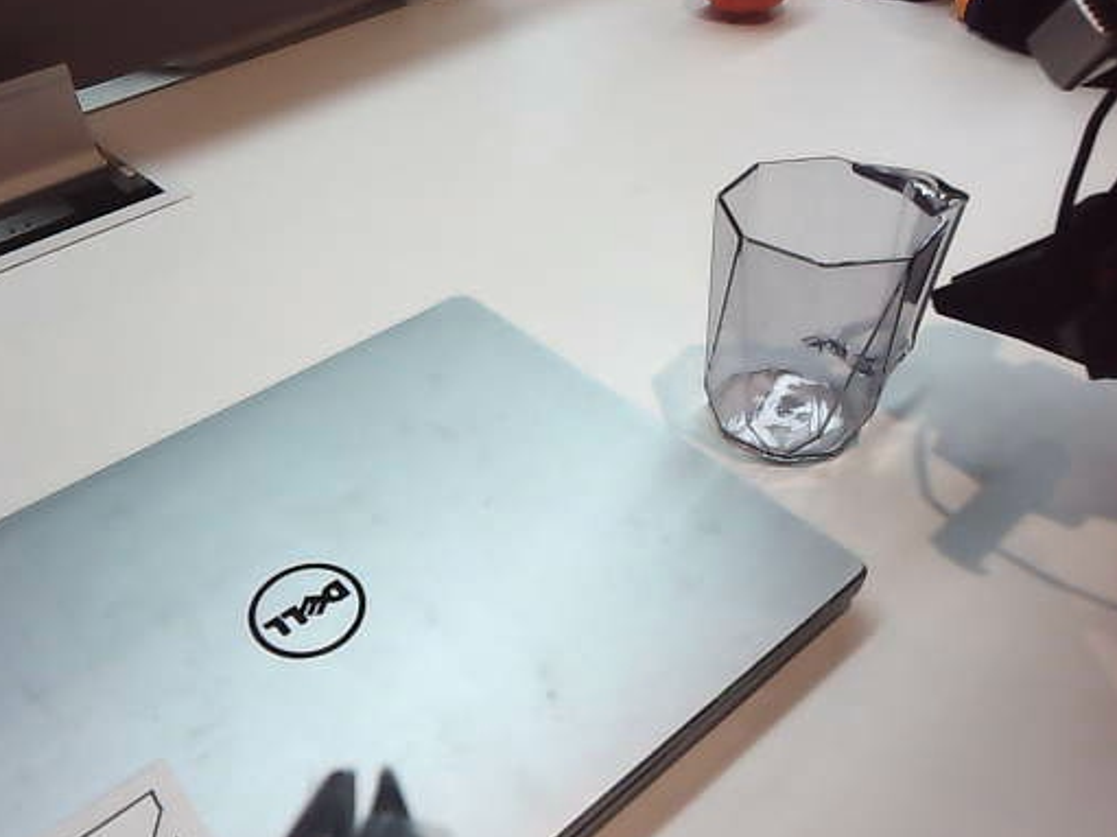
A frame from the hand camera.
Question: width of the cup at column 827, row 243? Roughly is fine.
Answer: ~0.08 m

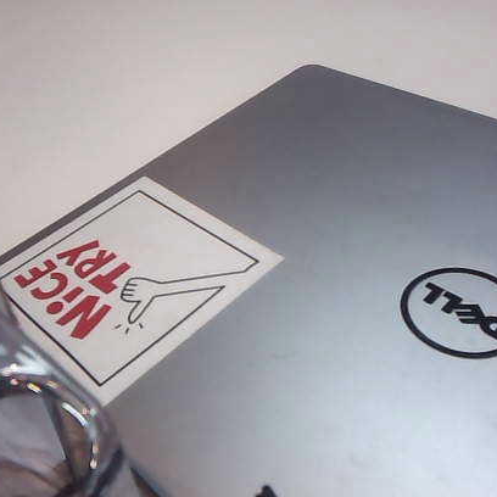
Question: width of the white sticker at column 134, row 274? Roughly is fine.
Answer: ~0.08 m

